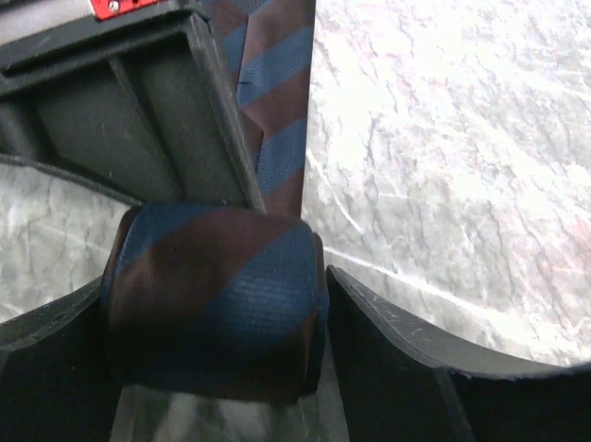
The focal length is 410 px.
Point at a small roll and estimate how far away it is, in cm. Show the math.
Position in the image: (217, 299)
Opposite edges: (102, 289), (327, 314)
Size in the image = sqrt((327 - 102)^2 + (314 - 289)^2) = 226 px
Real size ≈ 6.1 cm
Depth = focal length * real size / size in the image = 410 * 6.1 / 226 = 11.1 cm
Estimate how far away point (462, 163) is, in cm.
17.7
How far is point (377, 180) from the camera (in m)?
0.173
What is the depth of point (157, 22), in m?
0.096
